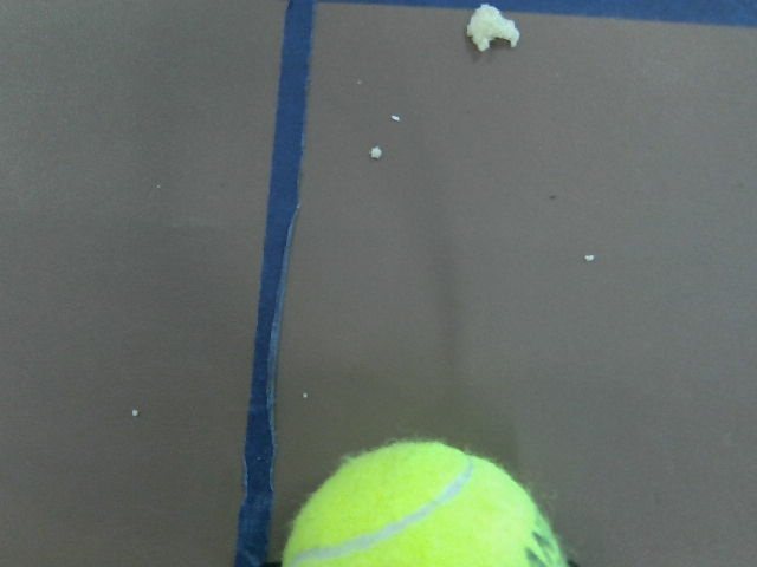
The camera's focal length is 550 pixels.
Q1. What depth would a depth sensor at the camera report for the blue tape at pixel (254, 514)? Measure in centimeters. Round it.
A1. 17 centimeters

